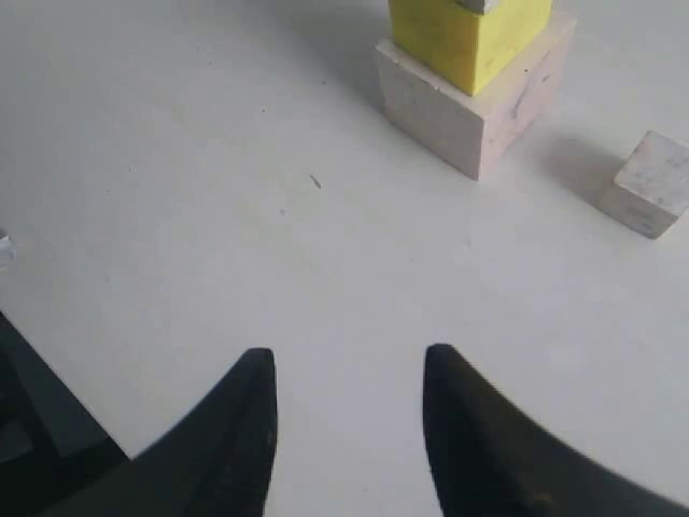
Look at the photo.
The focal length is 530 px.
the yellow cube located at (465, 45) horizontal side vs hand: right
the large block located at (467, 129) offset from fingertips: right 0.073 meters / up 0.025 meters / forward 0.207 meters
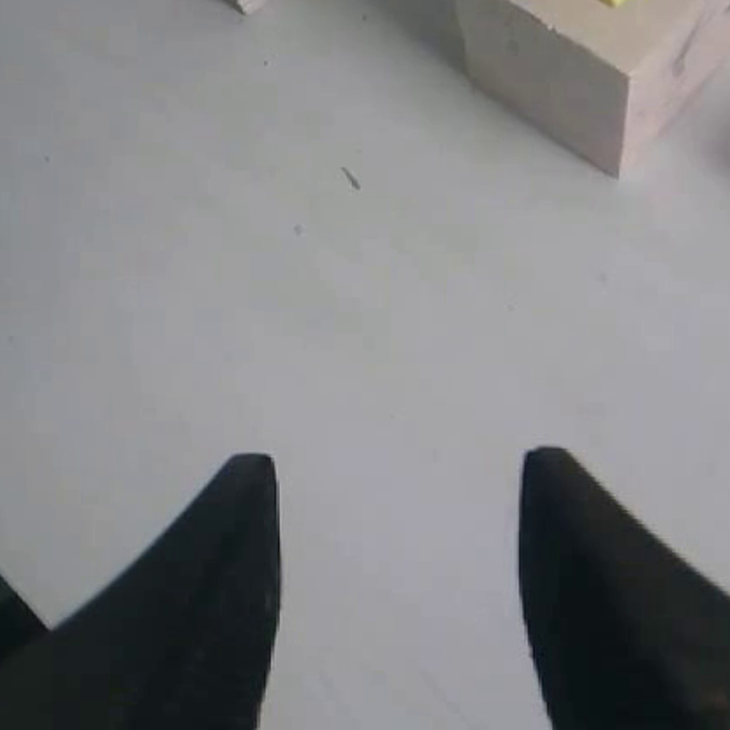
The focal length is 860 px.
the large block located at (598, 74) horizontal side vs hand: right
